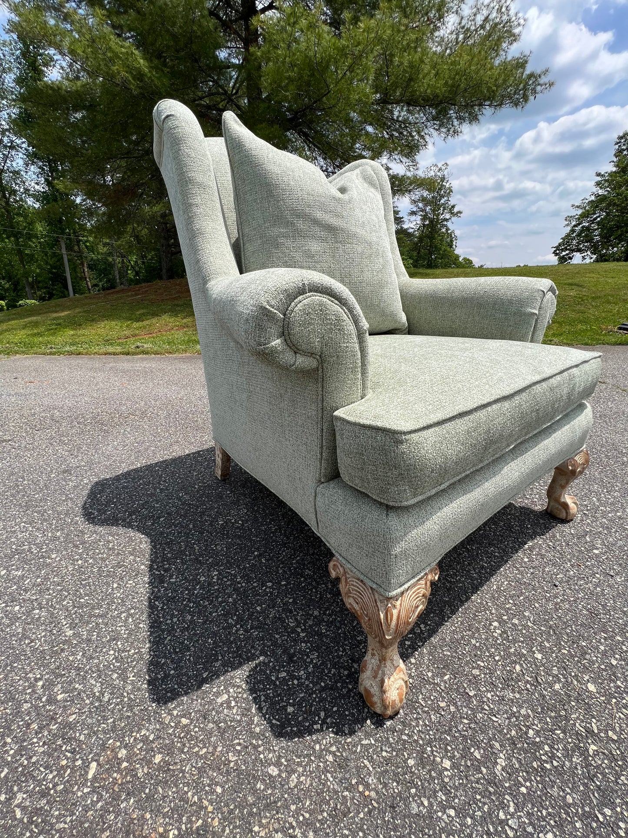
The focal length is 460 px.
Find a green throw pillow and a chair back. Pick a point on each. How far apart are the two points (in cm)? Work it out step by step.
Green throw pillow: at (313, 222), depth ~ 121.0 cm
Chair back: at (197, 199), depth ~ 111.8 cm
Difference across the image ~ 27.9 cm
Depth difference = 121.0 - 111.8 = 9.2 cm
Straight-line distance = sqrt(difference across the image**2 + depth difference**2) = sqrt(27.9**2 + 9.2**2) = 29.4 cm
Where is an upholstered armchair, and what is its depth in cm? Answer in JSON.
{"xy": [367, 376], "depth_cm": 83.3}
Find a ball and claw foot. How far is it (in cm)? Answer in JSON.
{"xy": [383, 634], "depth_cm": 77.9}
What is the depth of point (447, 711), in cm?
81.8
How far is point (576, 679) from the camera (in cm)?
86.3
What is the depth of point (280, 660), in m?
0.904
